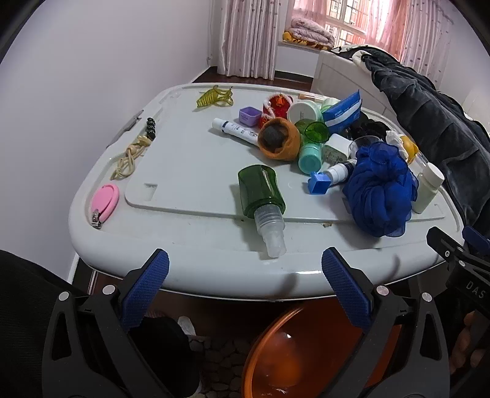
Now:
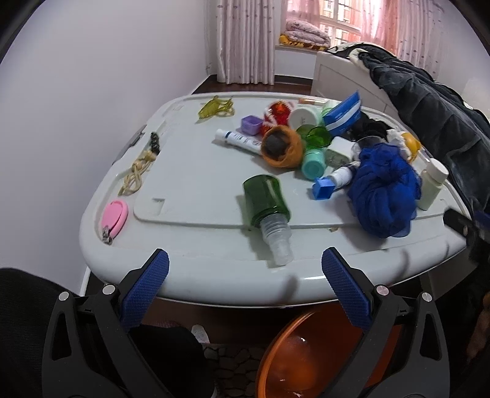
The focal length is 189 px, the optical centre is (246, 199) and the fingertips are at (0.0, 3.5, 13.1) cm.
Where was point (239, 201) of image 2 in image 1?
[233, 191]
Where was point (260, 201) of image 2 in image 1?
[254, 191]
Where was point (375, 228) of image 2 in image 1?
[369, 226]
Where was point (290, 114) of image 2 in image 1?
[289, 108]
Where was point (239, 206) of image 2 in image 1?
[233, 195]
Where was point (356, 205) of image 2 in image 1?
[351, 202]
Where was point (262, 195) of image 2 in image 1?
[257, 185]
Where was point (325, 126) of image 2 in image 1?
[324, 122]
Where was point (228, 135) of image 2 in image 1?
[225, 125]
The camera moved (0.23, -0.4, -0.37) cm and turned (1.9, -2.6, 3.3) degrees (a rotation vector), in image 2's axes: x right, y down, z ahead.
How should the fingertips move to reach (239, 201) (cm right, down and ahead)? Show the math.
Match in image 1: (233, 191)
Lens distortion: small
Corrected for the turn = (233, 191) rotated by (-1.9, 2.6, -3.3) degrees = (241, 198)
Shift in y = 198 − 201 = -3 px, too small to triangulate
Estimated depth ≈ 19.8 cm
Right of the camera = (x − centre x) × depth ÷ focal length = (239 − 246) × 19.8 ÷ 189 = -0.7 cm
Down from the camera = (y − centre y) × depth ÷ focal length = (201 − 199) × 19.8 ÷ 189 = 0.2 cm
From the fingertips = (right, down, depth) − fingertips = (-0.7, 0.2, 19.8) − (0.0, 3.5, 13.1) = (-0.7, -3.3, 6.7) cm
Between the fingers? no
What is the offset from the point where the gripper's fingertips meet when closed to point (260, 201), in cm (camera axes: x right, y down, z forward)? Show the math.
Match in image 1: (254, 191)
Lens distortion: small
Corrected for the turn = (254, 191) rotated by (-1.9, 2.6, -3.3) degrees = (262, 197)
Shift in y = 197 − 201 = -4 px, too small to triangulate
Estimated depth ≈ 16.1 cm
Right of the camera = (x − centre x) × depth ÷ focal length = (260 − 246) × 16.1 ÷ 189 = 1.2 cm
Down from the camera = (y − centre y) × depth ÷ focal length = (201 − 199) × 16.1 ÷ 189 = 0.2 cm
From the fingertips = (right, down, depth) − fingertips = (1.2, 0.2, 16.1) − (0.0, 3.5, 13.1) = (1.2, -3.3, 3.0) cm
Between the fingers? no
